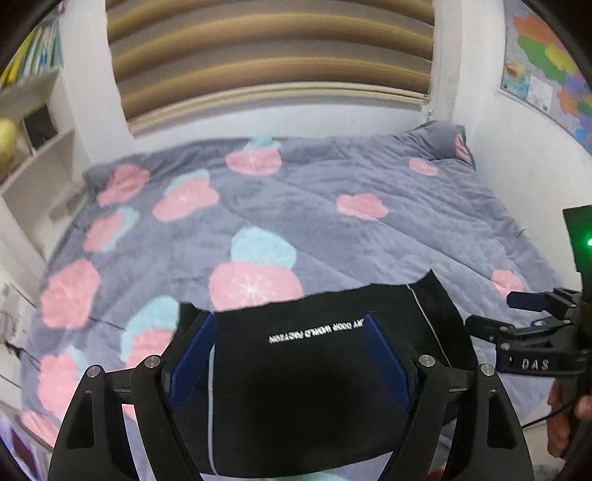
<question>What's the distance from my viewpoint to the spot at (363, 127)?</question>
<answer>Approximately 92.4 centimeters</answer>
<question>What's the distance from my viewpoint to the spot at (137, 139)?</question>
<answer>Approximately 77.2 centimeters</answer>
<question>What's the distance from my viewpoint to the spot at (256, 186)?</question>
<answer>Approximately 74.8 centimeters</answer>
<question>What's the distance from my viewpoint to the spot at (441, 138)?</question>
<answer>Approximately 74.5 centimeters</answer>
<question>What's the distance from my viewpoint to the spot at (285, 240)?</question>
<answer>Approximately 58.7 centimeters</answer>
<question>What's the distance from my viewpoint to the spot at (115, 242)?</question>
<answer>Approximately 59.0 centimeters</answer>
